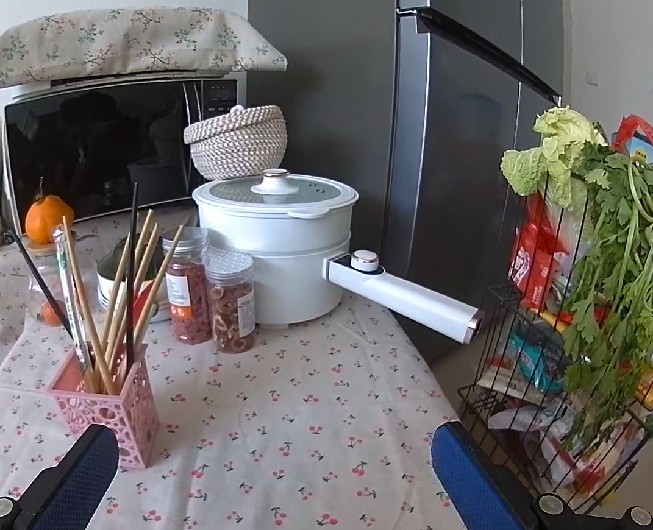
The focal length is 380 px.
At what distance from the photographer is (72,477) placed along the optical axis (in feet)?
0.211

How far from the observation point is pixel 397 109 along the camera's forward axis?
0.629 m

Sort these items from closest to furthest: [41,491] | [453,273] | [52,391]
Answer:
1. [41,491]
2. [52,391]
3. [453,273]

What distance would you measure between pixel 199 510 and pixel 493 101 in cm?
88.5

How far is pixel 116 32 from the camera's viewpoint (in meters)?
0.473

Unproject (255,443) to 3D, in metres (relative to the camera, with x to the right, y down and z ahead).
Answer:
(-0.068, 0.174, 0.333)

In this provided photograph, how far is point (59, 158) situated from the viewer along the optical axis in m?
0.508

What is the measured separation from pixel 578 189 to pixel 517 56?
636 mm

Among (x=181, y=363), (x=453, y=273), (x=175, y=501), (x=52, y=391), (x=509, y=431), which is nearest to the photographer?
(x=52, y=391)

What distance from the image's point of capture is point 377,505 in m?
0.276

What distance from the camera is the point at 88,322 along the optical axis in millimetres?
266

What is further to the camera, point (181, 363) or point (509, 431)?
point (509, 431)

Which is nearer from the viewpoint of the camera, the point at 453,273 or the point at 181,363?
the point at 181,363

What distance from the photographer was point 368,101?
2.201 ft

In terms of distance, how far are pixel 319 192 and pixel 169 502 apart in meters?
0.435

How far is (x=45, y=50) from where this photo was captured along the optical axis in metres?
0.403

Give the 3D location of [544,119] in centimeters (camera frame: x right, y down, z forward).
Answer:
(24.1, -16.6, 34.0)

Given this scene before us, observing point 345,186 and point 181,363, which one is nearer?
point 181,363

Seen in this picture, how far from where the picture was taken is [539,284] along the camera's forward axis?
411 millimetres

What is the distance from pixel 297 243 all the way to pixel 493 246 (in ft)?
2.229

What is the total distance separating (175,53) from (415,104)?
1.392 feet

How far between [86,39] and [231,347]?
562 mm

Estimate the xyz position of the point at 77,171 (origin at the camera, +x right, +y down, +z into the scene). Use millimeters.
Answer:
(-425, -182, 542)
